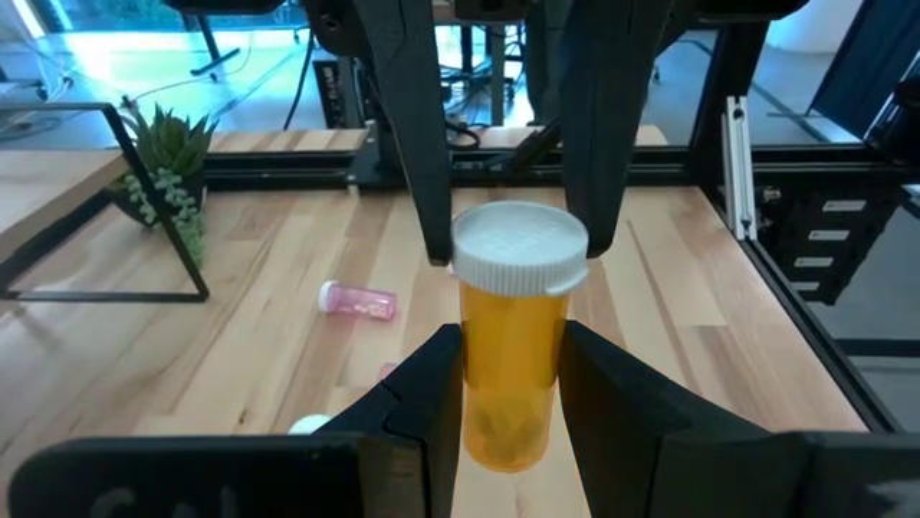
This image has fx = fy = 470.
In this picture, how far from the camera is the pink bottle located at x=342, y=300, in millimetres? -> I'd estimate 398mm.
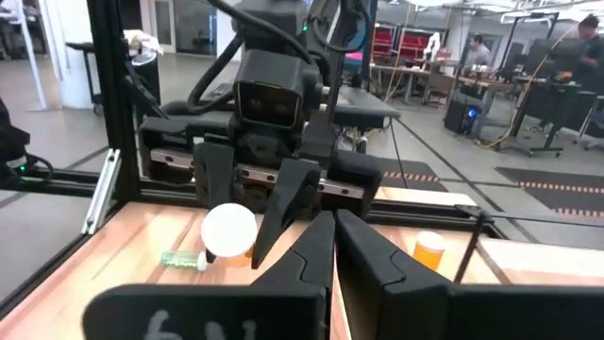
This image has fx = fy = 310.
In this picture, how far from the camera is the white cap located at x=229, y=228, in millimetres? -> I'd estimate 144mm.
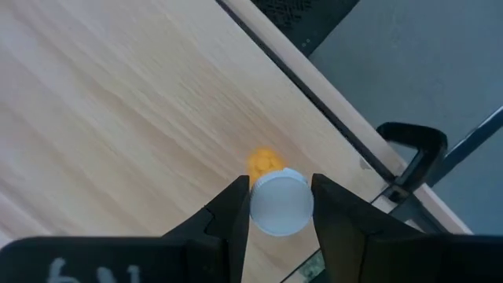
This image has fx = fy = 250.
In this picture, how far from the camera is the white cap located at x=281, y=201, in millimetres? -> I'd estimate 98mm.
